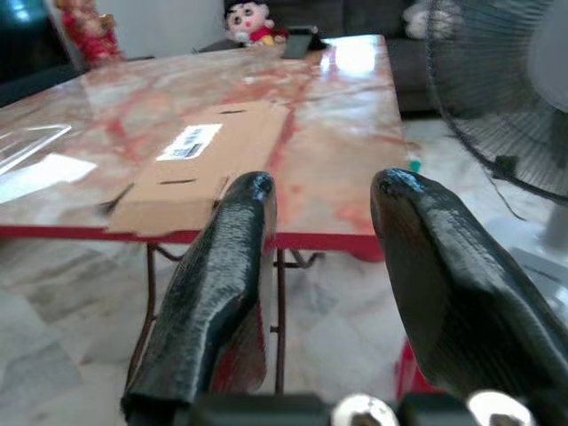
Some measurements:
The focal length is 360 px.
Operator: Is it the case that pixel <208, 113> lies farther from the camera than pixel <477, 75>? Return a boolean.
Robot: True
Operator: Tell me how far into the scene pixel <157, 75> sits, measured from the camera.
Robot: 33.7 inches
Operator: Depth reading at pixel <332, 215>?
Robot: 11.5 inches
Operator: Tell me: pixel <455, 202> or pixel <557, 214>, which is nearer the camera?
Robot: Pixel <455, 202>
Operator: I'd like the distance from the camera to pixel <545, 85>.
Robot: 11.5 inches
